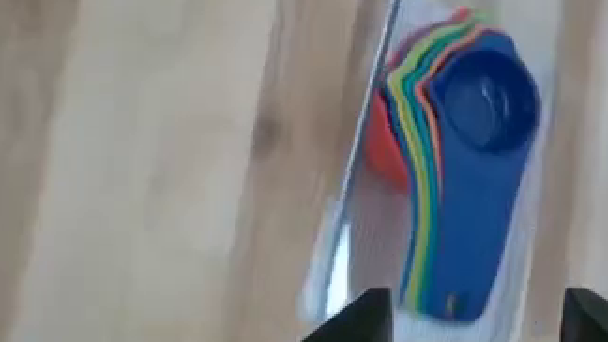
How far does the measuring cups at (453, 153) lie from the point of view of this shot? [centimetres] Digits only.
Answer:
25.4
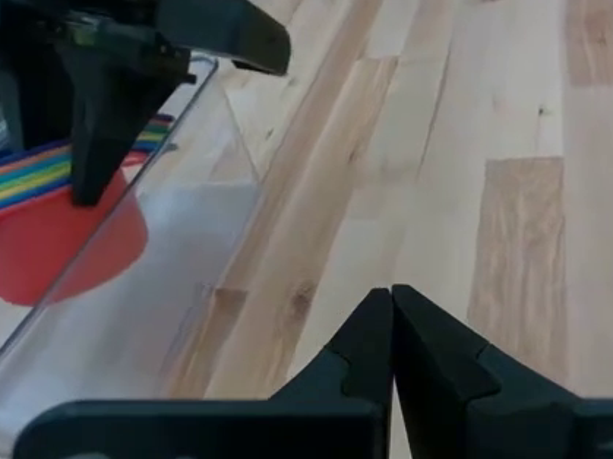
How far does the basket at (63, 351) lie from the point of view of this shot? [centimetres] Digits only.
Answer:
31.0
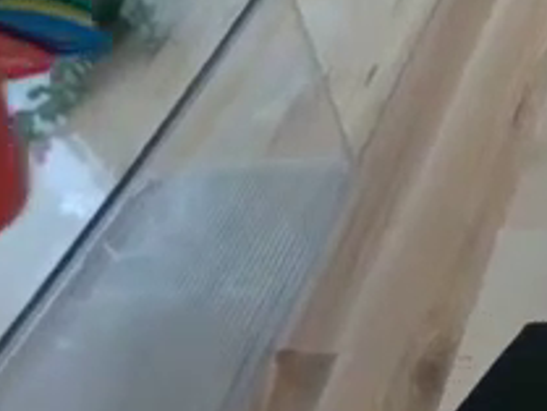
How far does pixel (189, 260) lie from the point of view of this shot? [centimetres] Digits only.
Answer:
36.6
